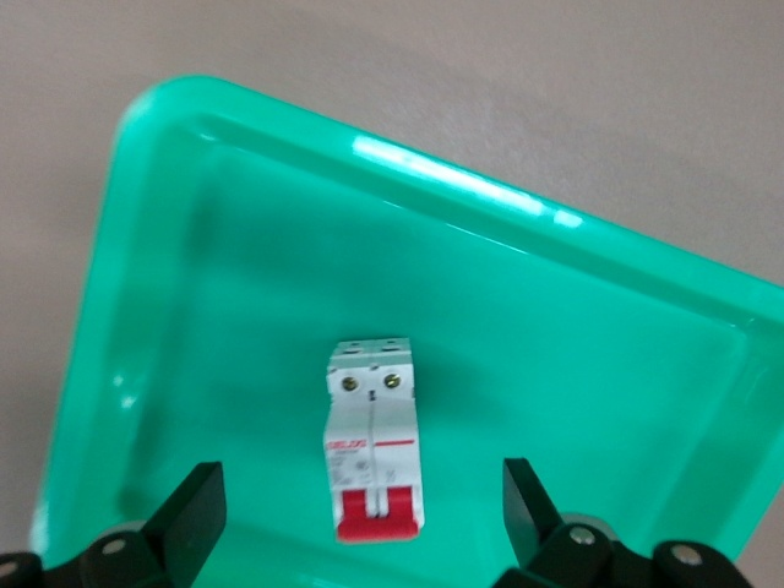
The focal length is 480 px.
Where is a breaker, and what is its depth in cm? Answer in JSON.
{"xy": [374, 434], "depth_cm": 18.2}
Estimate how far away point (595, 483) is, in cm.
25.7
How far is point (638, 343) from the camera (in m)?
0.238
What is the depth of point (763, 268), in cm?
23.0
